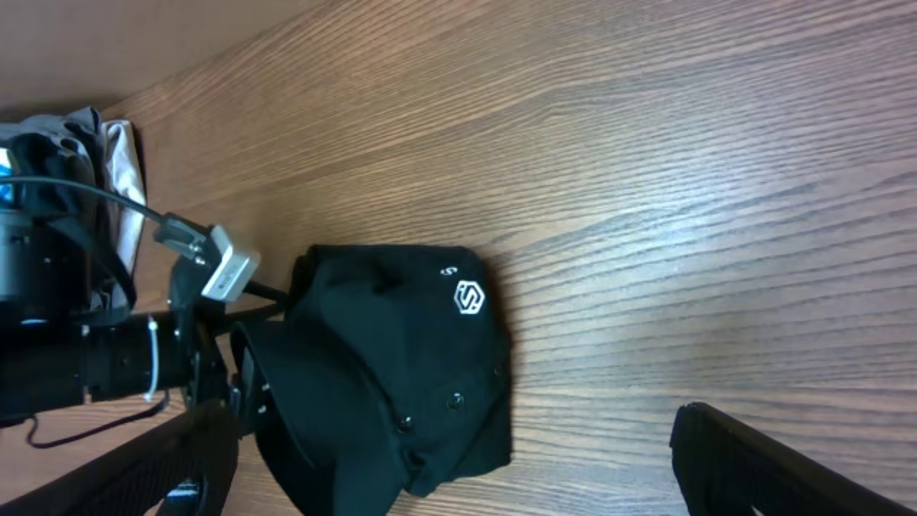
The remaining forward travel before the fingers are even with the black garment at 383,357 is 0.19 meters.
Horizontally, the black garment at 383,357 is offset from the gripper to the left.
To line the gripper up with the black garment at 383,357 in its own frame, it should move 0.05 meters to the left and 0.13 meters down.
